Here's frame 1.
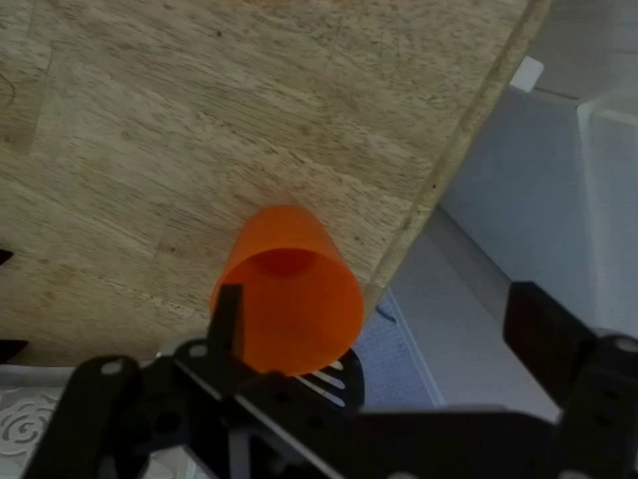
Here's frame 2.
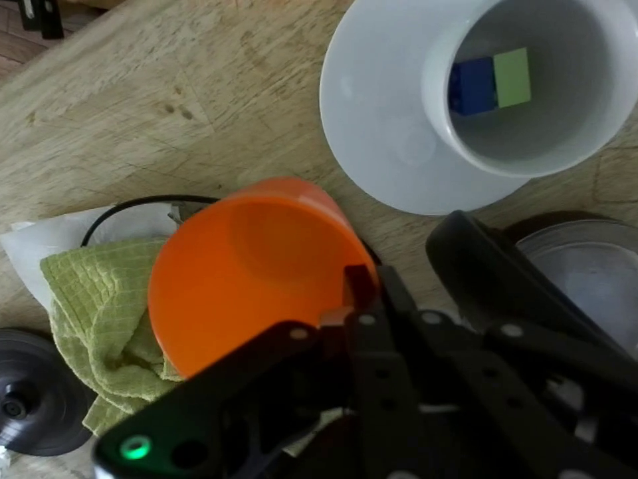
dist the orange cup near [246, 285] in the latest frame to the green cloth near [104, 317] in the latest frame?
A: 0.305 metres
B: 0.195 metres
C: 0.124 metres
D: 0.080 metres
B: 0.195 metres

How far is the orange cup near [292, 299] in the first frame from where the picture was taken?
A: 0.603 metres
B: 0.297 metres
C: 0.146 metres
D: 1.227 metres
B: 0.297 metres

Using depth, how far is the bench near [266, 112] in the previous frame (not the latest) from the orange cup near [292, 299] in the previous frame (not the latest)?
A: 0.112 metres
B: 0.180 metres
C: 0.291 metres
A: 0.112 metres

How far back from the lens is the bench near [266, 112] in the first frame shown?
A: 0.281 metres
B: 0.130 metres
A: 0.281 metres

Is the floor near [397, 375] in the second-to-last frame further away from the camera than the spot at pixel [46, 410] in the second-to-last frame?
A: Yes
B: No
A: Yes

